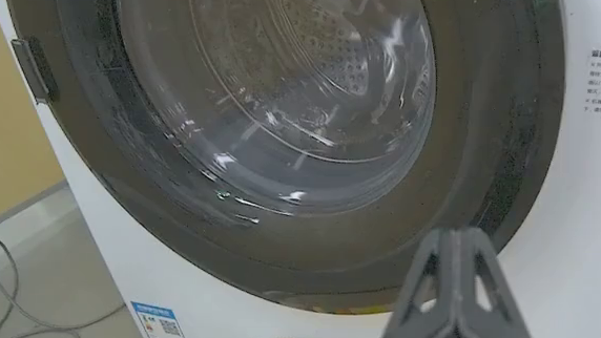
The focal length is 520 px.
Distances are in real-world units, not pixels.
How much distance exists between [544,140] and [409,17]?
0.16 metres

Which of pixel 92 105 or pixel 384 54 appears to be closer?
pixel 384 54

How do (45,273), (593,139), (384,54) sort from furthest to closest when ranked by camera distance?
(45,273), (384,54), (593,139)

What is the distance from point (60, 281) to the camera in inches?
44.81

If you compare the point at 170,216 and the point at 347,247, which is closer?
the point at 347,247

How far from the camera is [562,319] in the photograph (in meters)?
0.45

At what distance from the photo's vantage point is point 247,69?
548 millimetres

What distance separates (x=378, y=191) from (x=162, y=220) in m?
0.24

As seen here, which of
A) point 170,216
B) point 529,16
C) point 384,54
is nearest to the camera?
point 529,16

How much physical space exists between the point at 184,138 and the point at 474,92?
0.33 m

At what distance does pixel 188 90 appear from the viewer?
1.905ft

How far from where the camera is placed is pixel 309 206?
54.1cm

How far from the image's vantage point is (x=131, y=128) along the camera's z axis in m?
0.57

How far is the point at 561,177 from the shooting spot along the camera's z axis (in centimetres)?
38.3

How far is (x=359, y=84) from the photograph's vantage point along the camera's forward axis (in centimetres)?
48.5

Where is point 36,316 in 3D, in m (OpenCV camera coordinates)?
(-0.465, 0.269, 1.052)

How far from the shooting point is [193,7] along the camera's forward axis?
21.08 inches

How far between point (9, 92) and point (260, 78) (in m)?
0.88

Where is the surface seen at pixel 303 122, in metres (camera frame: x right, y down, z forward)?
(0.004, -0.046, 0.539)

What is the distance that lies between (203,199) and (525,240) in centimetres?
32.6

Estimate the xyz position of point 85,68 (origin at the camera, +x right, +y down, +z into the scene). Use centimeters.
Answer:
(-19.3, -9.2, 55.7)

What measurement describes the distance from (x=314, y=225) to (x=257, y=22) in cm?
19.5

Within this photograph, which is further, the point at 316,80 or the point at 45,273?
the point at 45,273
